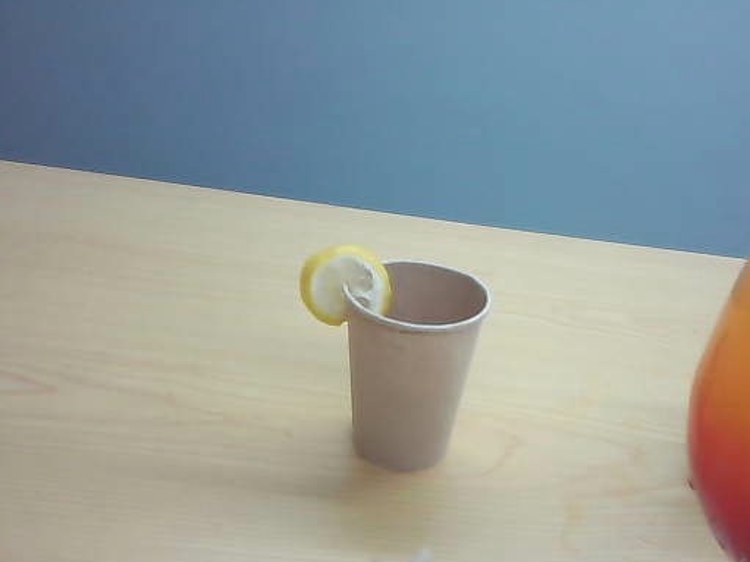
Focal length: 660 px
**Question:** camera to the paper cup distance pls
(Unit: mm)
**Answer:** 314 millimetres

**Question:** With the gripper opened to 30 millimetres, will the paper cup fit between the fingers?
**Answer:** no

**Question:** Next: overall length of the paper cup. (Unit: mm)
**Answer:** 111 millimetres

